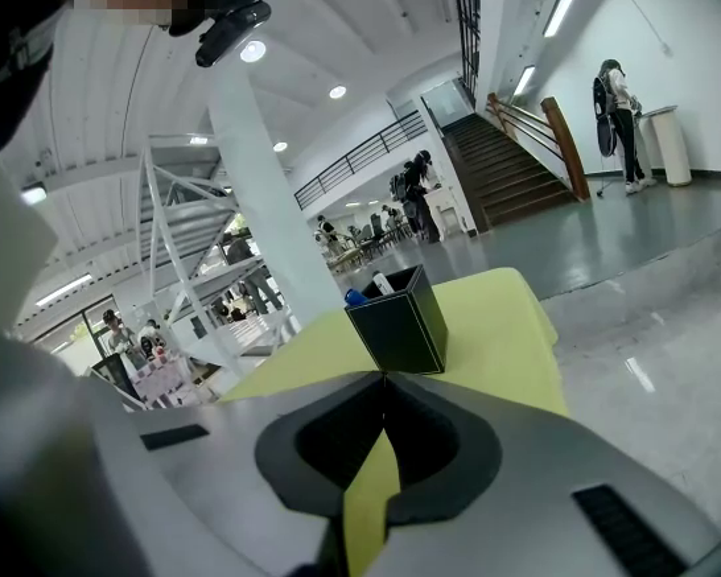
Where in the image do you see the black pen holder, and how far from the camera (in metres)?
(400, 322), 0.22 metres

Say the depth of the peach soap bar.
not in frame

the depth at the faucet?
not in frame

